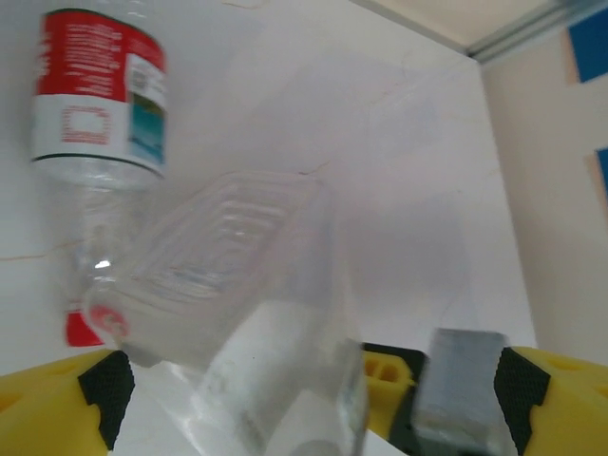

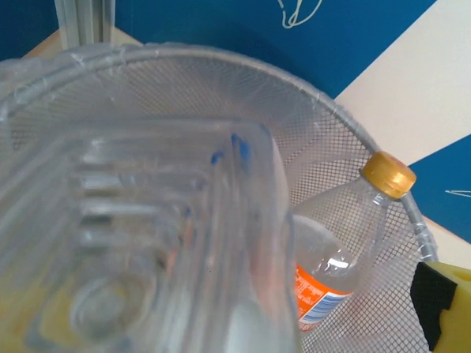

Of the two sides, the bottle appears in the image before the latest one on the left.
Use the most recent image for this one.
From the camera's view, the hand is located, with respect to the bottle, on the left.
